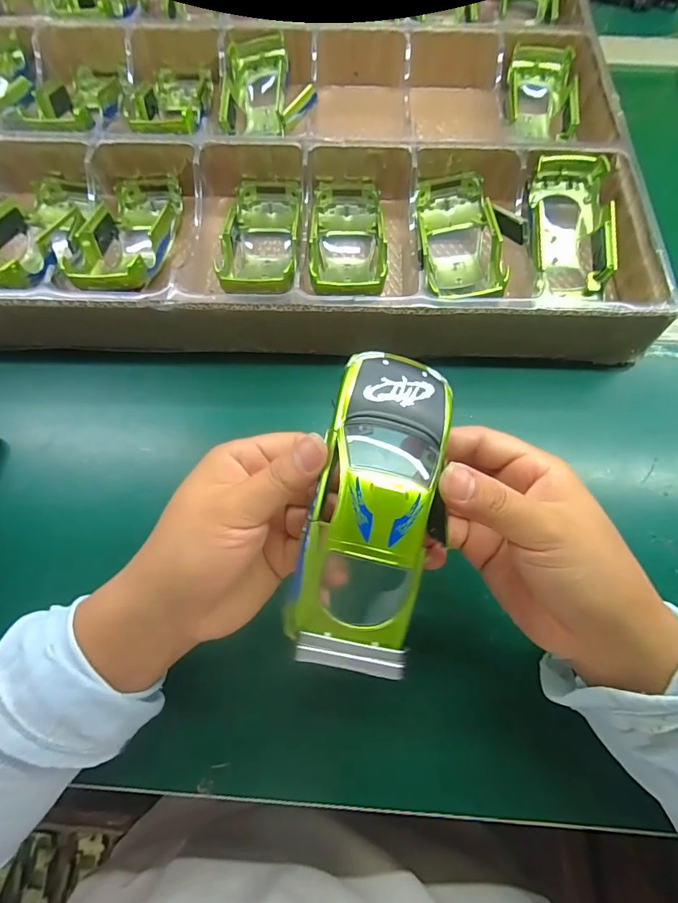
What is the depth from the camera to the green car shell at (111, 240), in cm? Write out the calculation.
Edges: (177, 179), (73, 286)
True size across the line of sight ≈ 11.2 cm
Apparent size = √((177 - 73)² + (286 - 179)²) = 149 px
Focal length ≈ 430 px
Distance = focal length · true size / apparent size = 430 · 11.2 / 149 = 32.3 cm
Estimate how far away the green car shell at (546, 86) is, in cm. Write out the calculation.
Edges: (541, 45), (541, 139)
True size across the line of sight ≈ 8.4 cm
Apparent size = 139 - 45 = 94 px
Distance = focal length · true size / apparent size = 430 · 8.4 / 94 = 38.4 cm
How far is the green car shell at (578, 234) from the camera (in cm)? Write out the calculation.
Edges: (569, 153), (575, 293)
True size across the line of sight ≈ 10.6 cm
Apparent size = √((575 - 569)² + (293 - 153)²) = 140 px
Distance = focal length · true size / apparent size = 430 · 10.6 / 140 = 32.6 cm
